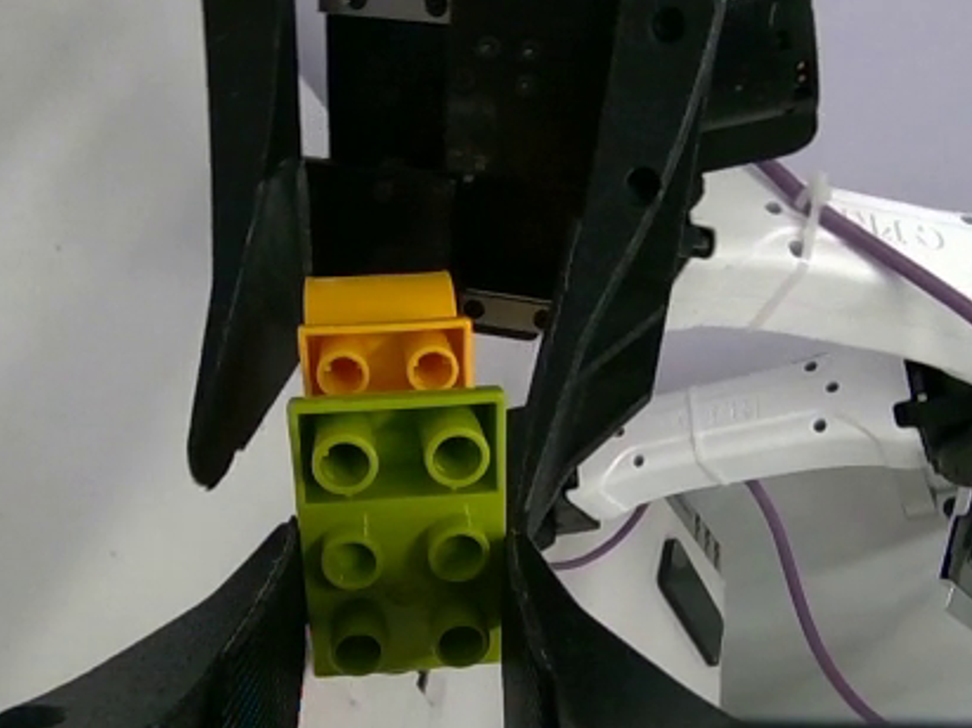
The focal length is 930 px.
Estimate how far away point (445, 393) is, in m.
0.130
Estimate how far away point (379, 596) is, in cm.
13.8
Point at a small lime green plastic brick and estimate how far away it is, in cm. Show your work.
Position in the image: (403, 469)
Opposite edges: (300, 538), (505, 526)
Span in the image = √((505 - 300)² + (538 - 526)²) = 205 px
Real span ≈ 3.0 cm
Depth = focal length · real span / span in the image = 930 · 3.0 / 205 = 13.6 cm
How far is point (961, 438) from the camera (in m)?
0.438
